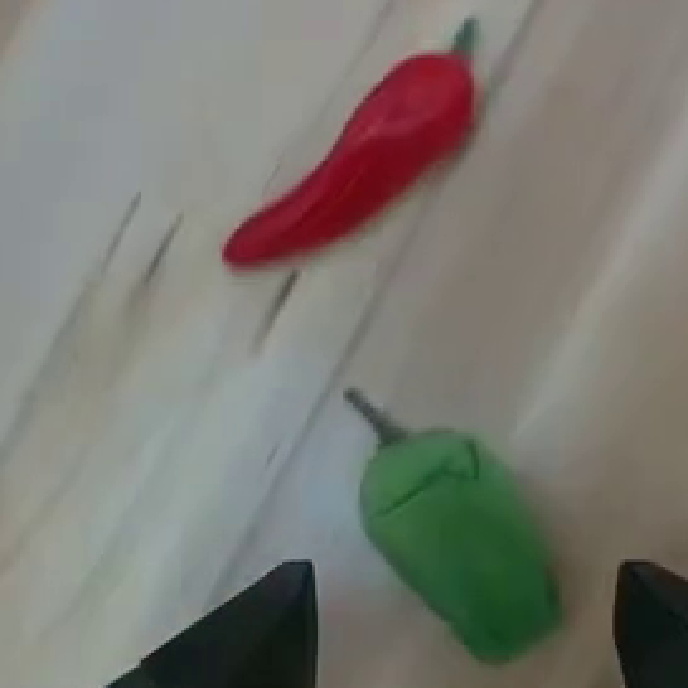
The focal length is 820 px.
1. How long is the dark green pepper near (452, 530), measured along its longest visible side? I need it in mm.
39 millimeters
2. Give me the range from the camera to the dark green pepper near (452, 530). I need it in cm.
12.2 centimeters
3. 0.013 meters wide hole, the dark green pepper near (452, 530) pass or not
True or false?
False
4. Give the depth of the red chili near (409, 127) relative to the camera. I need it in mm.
142 millimeters
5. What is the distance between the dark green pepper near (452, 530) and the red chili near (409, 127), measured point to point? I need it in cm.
7.2 centimeters
